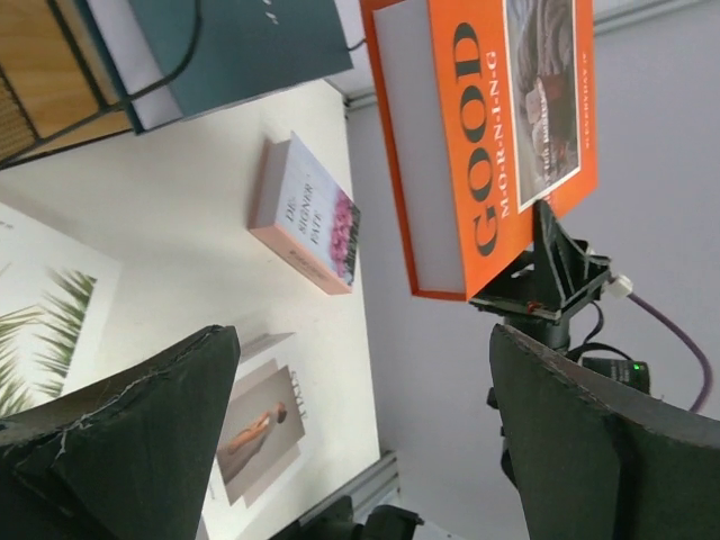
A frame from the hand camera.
(1) How far from the spot at pixel x=390, y=35 is the spot at pixel x=461, y=187?
1. 18.3 centimetres
2. 37.8 centimetres
3. 8.9 centimetres
Solution: 3
(2) what depth is the spot at pixel x=461, y=187 at
1. 13.3 centimetres
2. 27.5 centimetres
Solution: 2
(3) What's the range from the camera to the spot at pixel x=534, y=394?
1. 10.8 centimetres
2. 17.7 centimetres
3. 6.6 centimetres
Solution: 1
(4) The spot at pixel x=55, y=158 — depth?
1. 41.2 centimetres
2. 28.4 centimetres
Solution: 1
